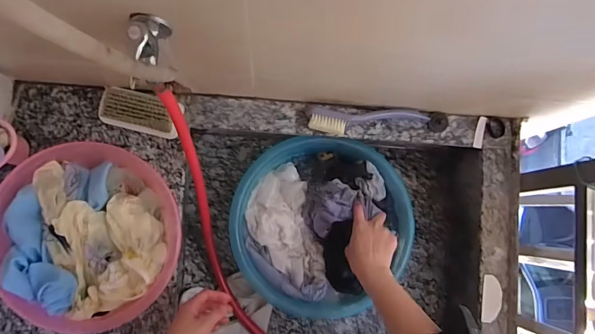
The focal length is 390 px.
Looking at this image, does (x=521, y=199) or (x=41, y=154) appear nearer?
(x=41, y=154)

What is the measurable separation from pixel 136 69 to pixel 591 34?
23.64 inches

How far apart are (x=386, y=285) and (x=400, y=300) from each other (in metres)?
0.030

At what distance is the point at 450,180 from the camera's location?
2.922ft

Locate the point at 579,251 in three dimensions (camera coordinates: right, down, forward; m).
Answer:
(0.427, 0.131, 0.590)

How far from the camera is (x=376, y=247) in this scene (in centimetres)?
65.3

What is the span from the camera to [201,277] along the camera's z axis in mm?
811

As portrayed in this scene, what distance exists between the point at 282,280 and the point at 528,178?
0.494 m

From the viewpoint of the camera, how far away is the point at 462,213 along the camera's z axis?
2.757 feet

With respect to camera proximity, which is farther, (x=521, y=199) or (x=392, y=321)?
(x=521, y=199)

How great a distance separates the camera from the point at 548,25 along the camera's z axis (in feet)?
1.979

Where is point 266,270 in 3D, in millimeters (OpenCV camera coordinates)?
(-63, 206, 740)

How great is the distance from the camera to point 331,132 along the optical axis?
2.265 ft

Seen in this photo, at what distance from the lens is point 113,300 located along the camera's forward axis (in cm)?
55.3

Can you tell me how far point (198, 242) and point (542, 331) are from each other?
2.194 feet

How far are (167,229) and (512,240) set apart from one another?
2.021ft

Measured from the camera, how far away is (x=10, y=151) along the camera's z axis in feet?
1.976

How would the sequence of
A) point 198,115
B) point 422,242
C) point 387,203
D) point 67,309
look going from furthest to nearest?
point 422,242, point 387,203, point 198,115, point 67,309

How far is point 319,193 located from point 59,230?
1.459 feet

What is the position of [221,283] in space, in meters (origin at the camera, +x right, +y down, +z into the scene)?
(-0.163, 0.249, 0.797)

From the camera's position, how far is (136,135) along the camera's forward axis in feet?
2.262

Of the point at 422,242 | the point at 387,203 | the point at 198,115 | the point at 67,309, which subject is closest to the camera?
the point at 67,309

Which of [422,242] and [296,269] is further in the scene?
[422,242]
